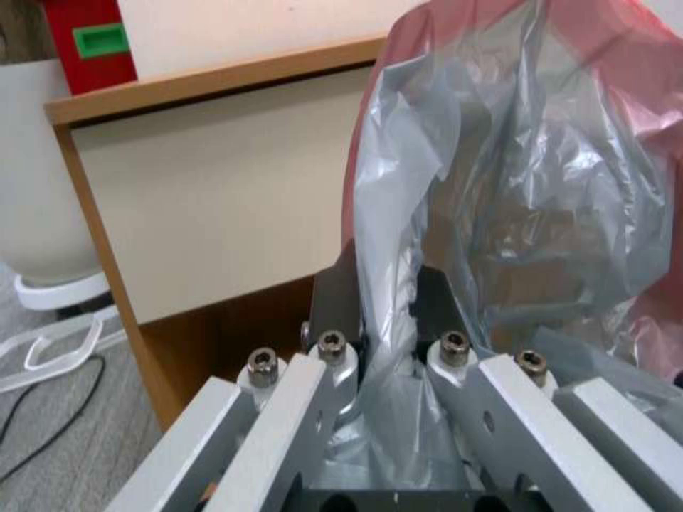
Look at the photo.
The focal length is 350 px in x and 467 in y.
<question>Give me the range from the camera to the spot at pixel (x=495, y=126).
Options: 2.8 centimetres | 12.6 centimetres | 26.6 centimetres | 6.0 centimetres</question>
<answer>12.6 centimetres</answer>
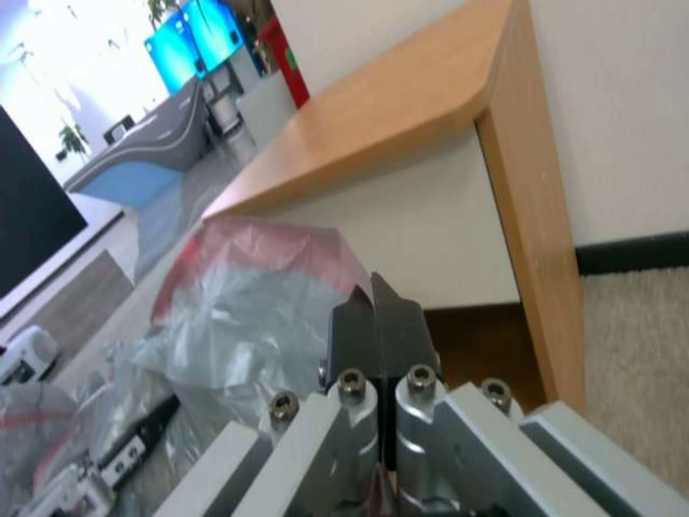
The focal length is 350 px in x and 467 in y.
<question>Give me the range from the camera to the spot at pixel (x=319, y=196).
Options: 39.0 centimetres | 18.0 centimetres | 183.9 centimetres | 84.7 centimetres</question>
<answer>39.0 centimetres</answer>
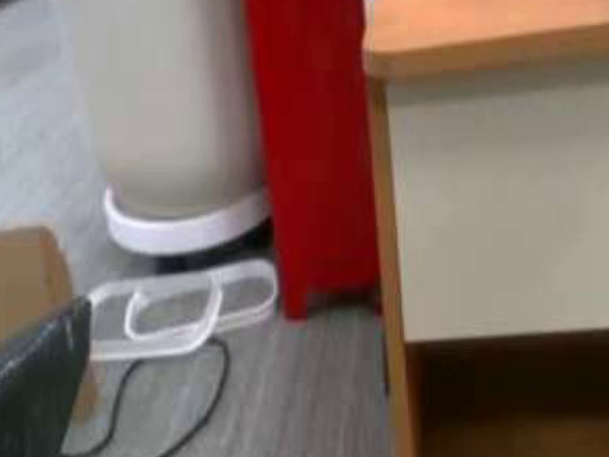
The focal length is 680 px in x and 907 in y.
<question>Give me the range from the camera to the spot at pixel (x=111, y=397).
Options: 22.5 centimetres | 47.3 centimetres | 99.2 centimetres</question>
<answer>99.2 centimetres</answer>
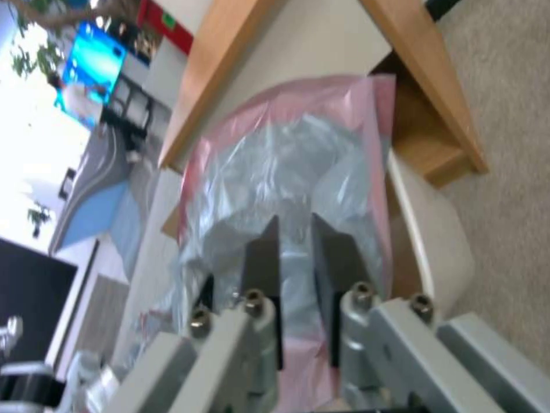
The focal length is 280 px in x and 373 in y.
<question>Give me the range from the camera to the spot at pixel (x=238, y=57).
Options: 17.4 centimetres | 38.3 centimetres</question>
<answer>38.3 centimetres</answer>
